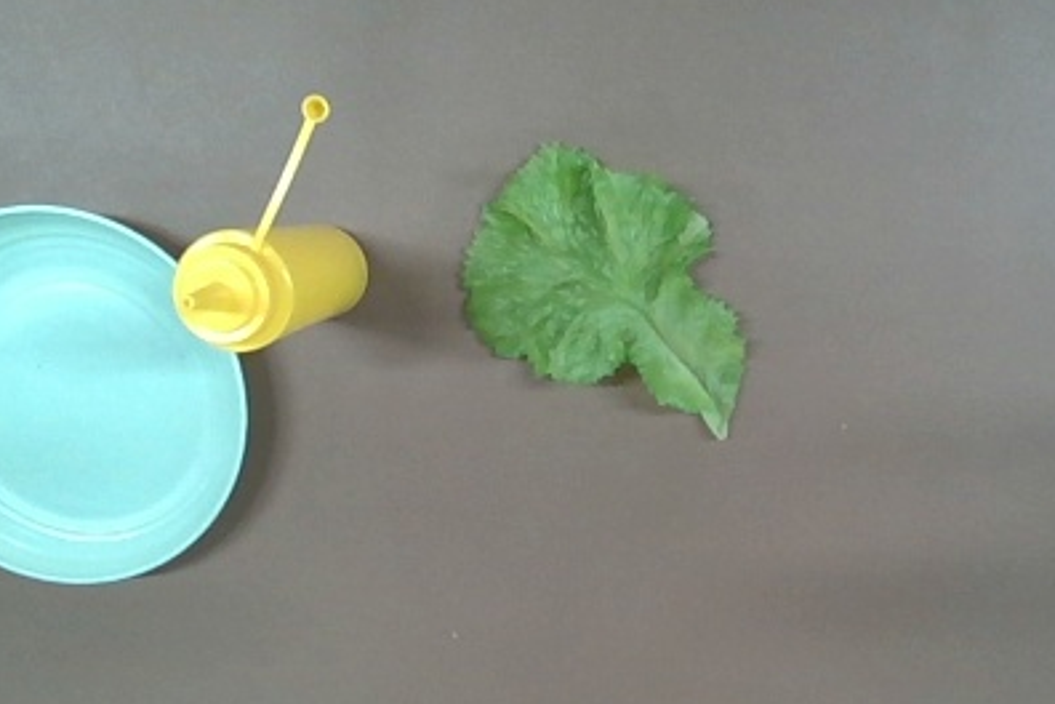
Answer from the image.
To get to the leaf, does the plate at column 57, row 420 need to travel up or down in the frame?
up

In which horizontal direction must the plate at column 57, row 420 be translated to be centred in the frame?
right

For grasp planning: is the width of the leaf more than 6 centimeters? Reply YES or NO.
YES

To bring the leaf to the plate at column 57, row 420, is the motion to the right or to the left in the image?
left

